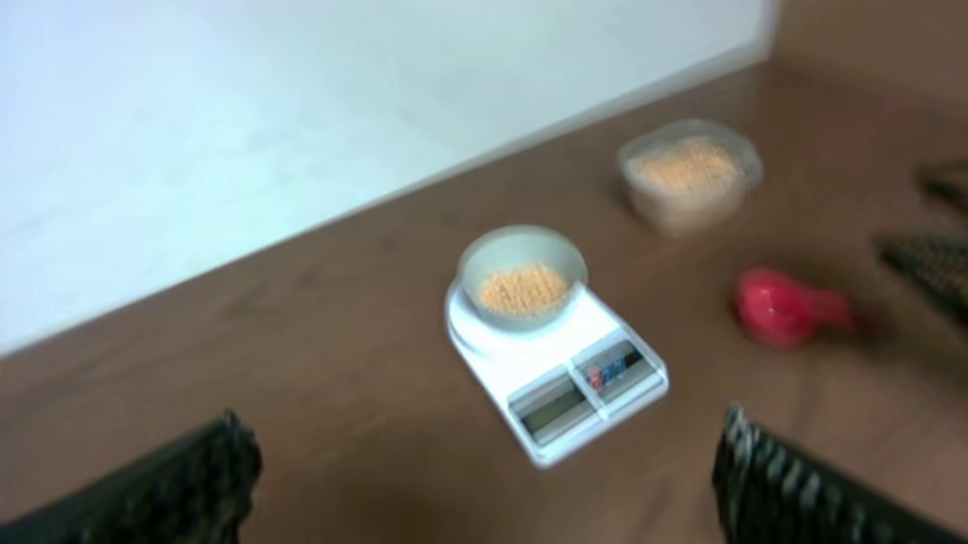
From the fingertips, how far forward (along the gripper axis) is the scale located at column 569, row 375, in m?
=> around 0.300 m
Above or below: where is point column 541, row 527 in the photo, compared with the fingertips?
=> below
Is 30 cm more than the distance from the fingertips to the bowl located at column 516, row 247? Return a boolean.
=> false
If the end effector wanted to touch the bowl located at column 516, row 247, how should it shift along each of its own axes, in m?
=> right by 0.030 m; down by 0.136 m; forward by 0.415 m
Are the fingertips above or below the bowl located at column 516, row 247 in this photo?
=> below
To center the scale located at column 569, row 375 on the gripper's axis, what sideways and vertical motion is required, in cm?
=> right by 7.6 cm; down by 21.7 cm
